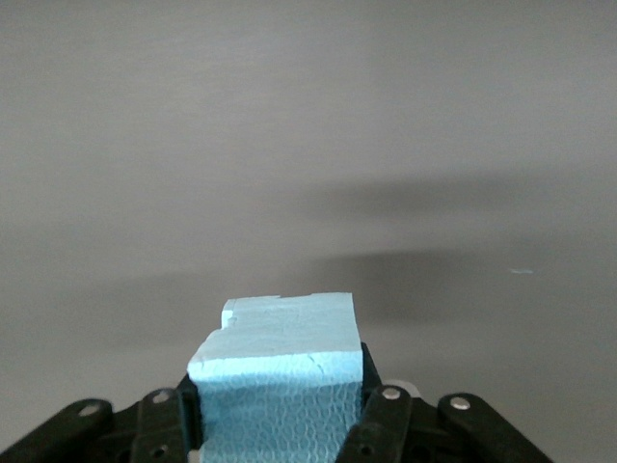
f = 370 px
Along the camera's viewing axis, the blue block at [280, 381] is 12 centimetres out.
The estimated depth of the point at [75, 374] from the camera is 37 centimetres.
The z-distance from the camera to the point at [137, 117] is 31 centimetres.
The depth of the point at [508, 122] is 30 centimetres.
The vector from the blue block at [280, 381] to the point at [137, 117] has a length of 27 centimetres.
